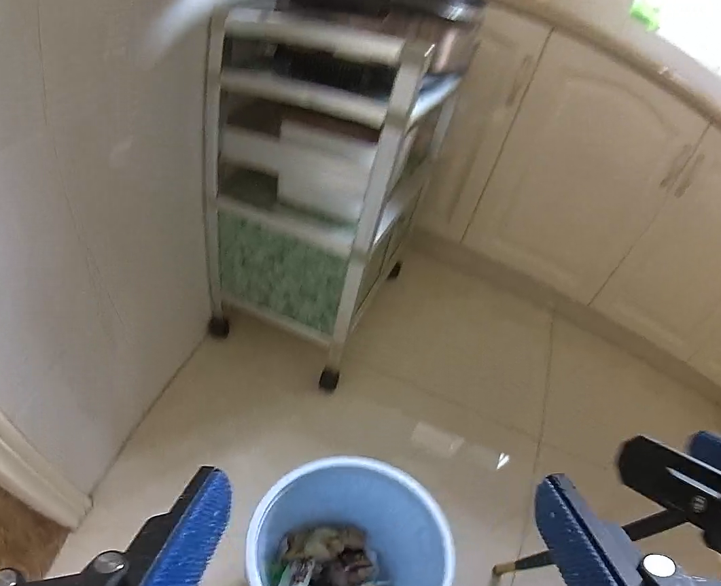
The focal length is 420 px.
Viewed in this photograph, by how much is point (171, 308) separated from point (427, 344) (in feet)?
2.04

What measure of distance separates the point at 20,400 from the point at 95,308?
0.18 metres

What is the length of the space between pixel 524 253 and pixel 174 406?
3.333 feet

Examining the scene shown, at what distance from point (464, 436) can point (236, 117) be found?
0.80m

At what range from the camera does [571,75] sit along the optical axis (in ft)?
2.71

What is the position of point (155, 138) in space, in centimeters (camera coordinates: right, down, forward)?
(-28.3, -22.5, 51.9)

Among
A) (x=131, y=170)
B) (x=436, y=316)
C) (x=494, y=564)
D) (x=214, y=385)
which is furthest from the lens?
(x=436, y=316)

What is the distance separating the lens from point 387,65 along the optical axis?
536mm

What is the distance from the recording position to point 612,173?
3.007 feet

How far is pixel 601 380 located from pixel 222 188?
111.8 cm

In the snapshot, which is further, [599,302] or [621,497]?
[599,302]

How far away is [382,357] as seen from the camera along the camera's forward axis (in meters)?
1.01

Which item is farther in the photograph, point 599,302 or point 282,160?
point 599,302

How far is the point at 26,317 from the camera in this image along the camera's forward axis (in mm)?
404

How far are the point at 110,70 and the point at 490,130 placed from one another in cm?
88.0

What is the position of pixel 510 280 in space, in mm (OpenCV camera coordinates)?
(460, -47, 1260)

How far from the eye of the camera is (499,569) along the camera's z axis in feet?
2.18

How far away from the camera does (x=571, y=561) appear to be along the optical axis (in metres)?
0.07

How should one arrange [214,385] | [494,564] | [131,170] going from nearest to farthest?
1. [131,170]
2. [494,564]
3. [214,385]

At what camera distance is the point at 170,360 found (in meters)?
0.82

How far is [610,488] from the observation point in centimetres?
84.2

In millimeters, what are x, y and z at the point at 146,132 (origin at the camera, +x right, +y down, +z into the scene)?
(-286, -226, 493)
